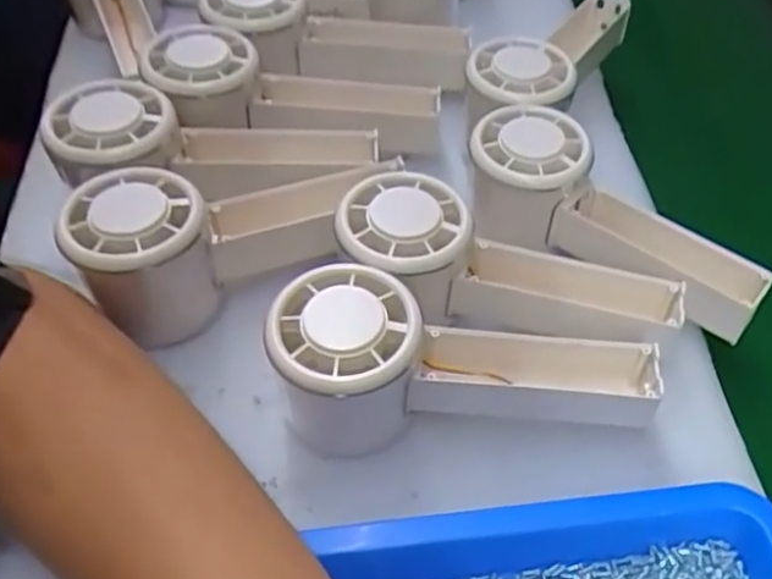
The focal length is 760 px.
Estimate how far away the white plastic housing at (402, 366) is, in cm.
30.9
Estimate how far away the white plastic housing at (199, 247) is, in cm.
34.0
